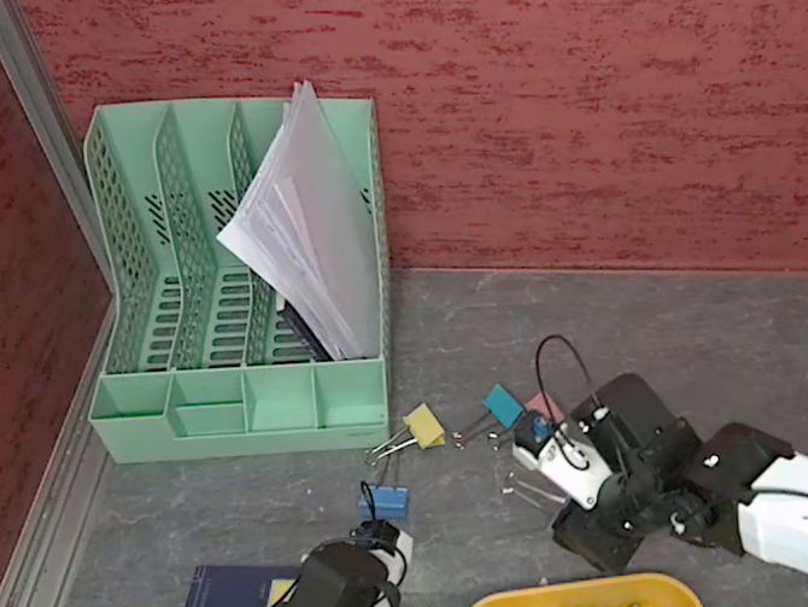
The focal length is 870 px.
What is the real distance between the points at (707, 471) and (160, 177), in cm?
72.7
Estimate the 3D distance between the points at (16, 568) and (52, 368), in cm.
24.8
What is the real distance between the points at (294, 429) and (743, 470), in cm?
59.3
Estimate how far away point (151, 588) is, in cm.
93.8
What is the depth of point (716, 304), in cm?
120.5
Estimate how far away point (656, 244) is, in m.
1.234
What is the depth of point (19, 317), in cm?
102.1
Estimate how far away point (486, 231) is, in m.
1.213
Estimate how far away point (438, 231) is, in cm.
121.7
